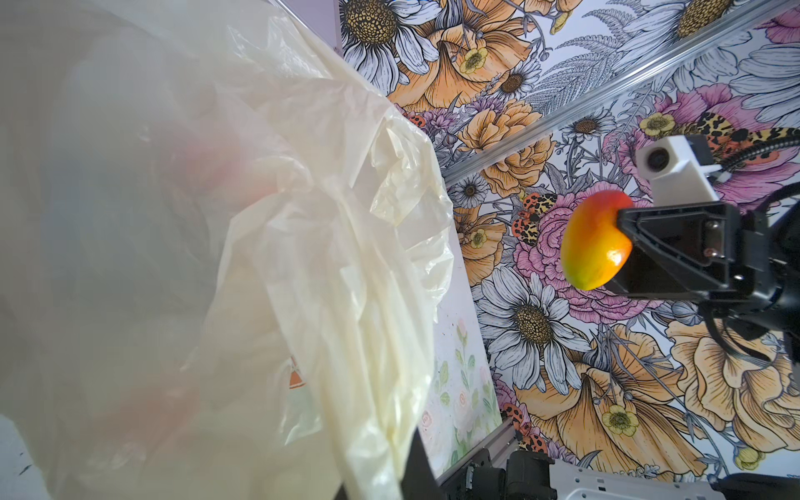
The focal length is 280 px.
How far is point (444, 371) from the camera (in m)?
0.586
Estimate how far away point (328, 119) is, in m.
0.137
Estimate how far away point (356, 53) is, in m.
0.595
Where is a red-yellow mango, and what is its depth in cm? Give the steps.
Pixel: (594, 240)
Opposite edges: (595, 288), (598, 191)
Size in pixels = sqrt((598 - 595)^2 + (288 - 191)^2) = 97 px
True size: about 7.9 cm
Depth = focal length * true size / size in pixels = 280 * 7.9 / 97 = 22.8 cm
